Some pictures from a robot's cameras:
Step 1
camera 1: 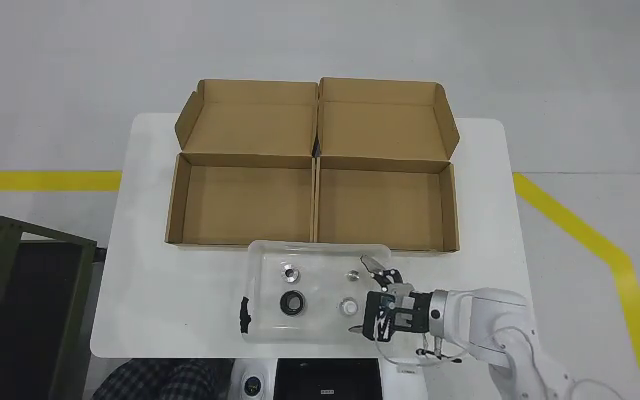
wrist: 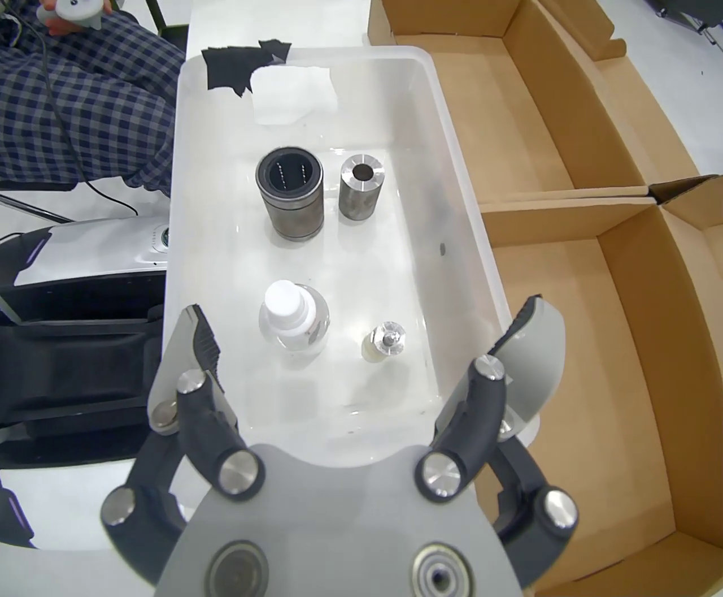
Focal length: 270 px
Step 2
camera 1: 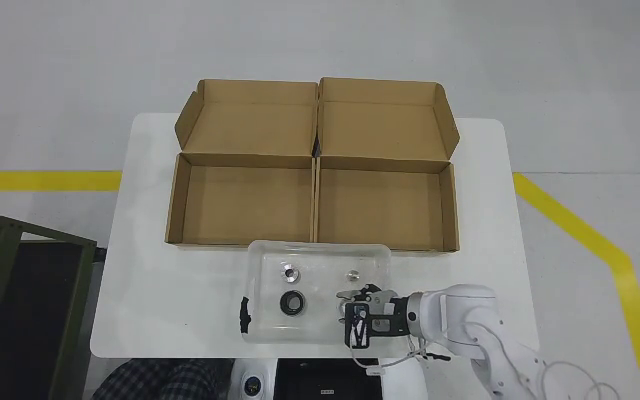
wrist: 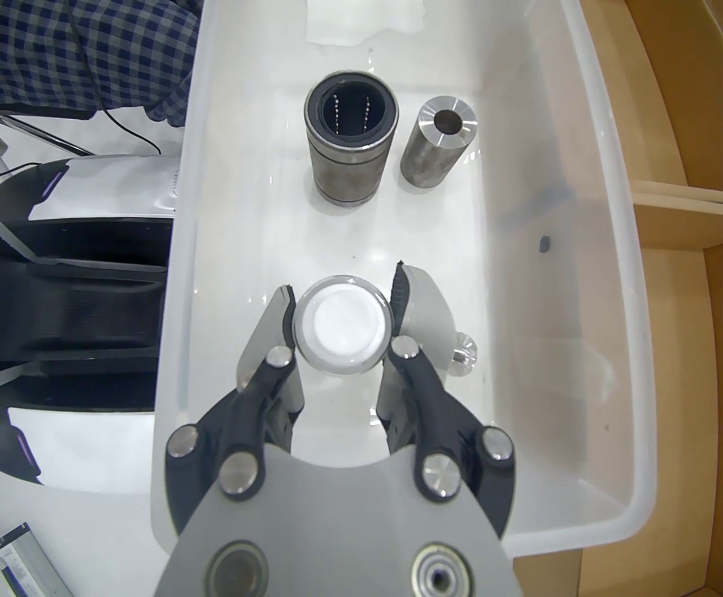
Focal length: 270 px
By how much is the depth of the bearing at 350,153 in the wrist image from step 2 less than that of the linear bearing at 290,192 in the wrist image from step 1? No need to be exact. 6 centimeters.
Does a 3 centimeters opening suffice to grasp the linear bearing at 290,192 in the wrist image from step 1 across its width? No.
